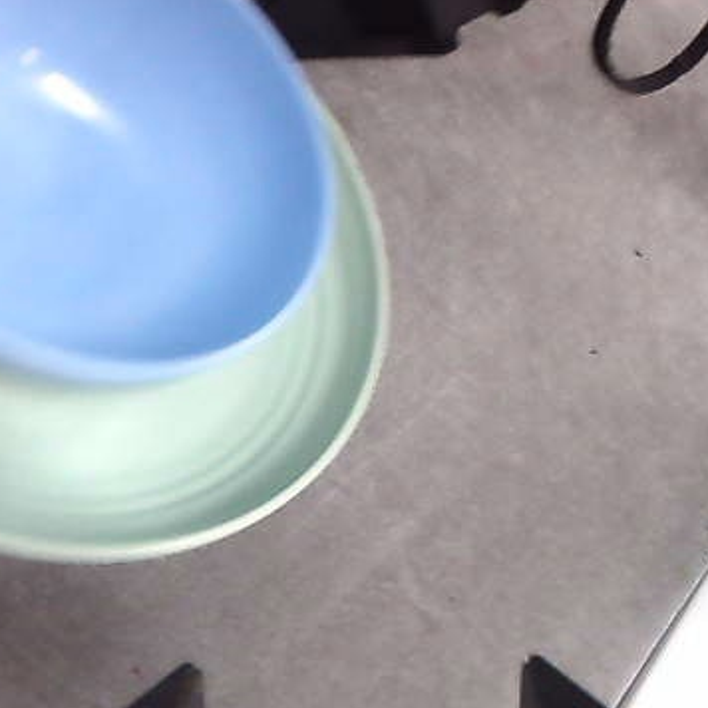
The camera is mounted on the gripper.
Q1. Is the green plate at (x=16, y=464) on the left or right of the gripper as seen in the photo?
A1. Left.

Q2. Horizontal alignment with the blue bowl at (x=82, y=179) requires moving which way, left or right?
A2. Left.

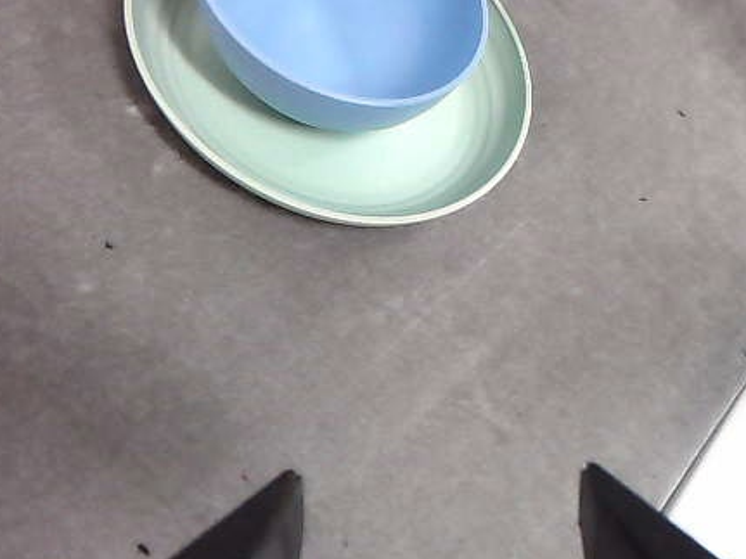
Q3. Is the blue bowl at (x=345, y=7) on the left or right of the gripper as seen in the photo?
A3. Left.

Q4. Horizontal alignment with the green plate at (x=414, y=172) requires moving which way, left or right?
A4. Left.

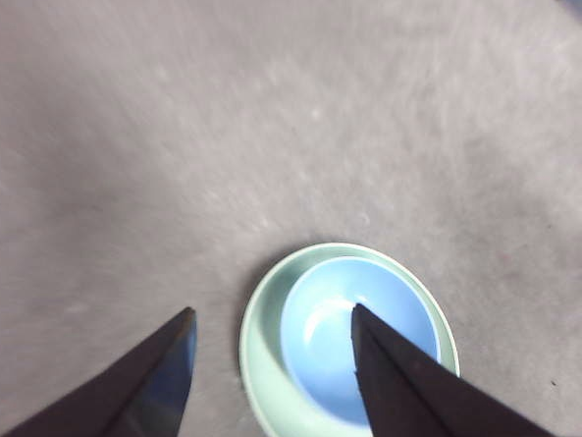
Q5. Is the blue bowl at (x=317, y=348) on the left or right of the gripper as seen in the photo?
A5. Right.

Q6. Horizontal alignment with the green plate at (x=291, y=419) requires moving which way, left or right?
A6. Right.

